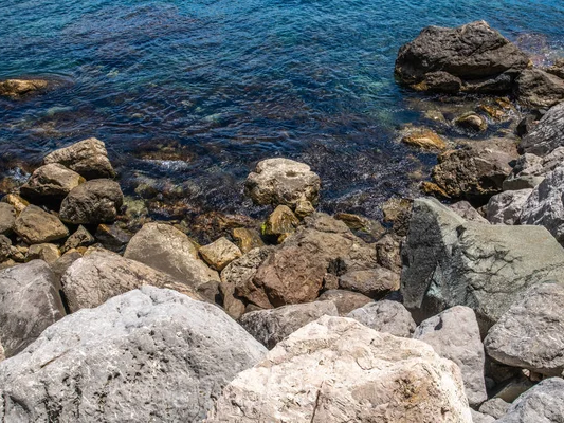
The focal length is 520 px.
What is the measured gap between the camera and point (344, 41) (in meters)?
26.4

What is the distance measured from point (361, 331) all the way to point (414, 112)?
16.8 meters

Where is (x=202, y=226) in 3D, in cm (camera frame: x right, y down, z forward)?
(-224, 43, 1469)

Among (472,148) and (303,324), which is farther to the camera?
(472,148)

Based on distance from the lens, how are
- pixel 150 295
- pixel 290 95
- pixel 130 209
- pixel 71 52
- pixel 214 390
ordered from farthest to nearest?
1. pixel 71 52
2. pixel 290 95
3. pixel 130 209
4. pixel 150 295
5. pixel 214 390

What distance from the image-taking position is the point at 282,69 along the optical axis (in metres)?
23.5

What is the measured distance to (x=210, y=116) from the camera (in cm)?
1987

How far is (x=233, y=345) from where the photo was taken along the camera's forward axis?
5304mm

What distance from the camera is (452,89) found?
21765 millimetres

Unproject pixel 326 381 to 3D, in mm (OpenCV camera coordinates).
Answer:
(368, 1404, 4285)

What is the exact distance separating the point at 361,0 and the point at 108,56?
15871 mm

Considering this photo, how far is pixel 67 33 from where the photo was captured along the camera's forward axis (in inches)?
1107

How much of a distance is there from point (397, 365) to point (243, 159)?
13.7 metres

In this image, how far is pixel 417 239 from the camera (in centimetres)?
890

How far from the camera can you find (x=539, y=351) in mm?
6524

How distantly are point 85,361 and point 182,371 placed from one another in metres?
0.94

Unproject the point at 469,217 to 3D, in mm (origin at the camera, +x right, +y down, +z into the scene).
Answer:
(4494, 140, 12386)

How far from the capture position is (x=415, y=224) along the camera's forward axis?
895 cm

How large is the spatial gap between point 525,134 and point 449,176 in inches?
176

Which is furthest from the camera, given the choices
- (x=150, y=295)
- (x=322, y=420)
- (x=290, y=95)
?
(x=290, y=95)

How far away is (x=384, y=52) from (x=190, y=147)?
1233 cm

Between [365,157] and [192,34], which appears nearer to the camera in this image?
[365,157]

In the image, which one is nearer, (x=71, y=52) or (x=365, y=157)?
(x=365, y=157)
